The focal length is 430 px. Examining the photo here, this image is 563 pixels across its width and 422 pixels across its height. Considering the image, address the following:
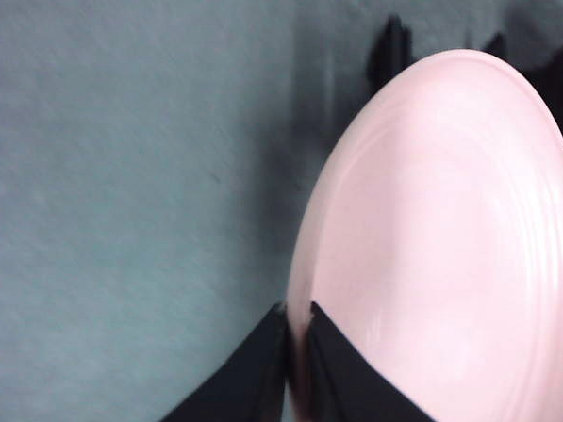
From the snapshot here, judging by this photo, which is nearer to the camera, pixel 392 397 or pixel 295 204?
pixel 392 397

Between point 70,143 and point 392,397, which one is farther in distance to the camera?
point 70,143

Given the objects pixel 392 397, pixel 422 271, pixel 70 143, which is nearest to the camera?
pixel 392 397

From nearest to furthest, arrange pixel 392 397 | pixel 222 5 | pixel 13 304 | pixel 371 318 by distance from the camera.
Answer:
1. pixel 392 397
2. pixel 371 318
3. pixel 13 304
4. pixel 222 5

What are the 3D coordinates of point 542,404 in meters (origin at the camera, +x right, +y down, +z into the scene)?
(0.130, 0.097, 0.209)

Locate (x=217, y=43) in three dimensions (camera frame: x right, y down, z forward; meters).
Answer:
(-0.060, -0.157, 0.407)

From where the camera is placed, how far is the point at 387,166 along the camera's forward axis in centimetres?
15.9

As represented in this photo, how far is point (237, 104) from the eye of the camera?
396mm

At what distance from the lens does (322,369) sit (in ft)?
0.28

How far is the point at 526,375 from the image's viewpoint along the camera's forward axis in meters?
0.21

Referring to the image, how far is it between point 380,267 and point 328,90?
28.2 centimetres

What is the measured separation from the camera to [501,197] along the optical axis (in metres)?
0.21

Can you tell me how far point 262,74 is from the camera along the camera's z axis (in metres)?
0.40

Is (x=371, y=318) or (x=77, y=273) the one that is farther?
(x=77, y=273)

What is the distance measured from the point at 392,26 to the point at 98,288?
31.6cm

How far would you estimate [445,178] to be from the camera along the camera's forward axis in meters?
0.18

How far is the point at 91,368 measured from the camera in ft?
1.14

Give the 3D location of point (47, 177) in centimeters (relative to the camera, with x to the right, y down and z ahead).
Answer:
(-19.9, -2.9, 37.5)

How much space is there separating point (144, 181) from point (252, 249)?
0.11 metres

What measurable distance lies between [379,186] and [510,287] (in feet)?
0.35

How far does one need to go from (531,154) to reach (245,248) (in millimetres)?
233

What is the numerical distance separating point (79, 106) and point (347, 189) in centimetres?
32.6

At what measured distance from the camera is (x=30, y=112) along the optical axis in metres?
0.39
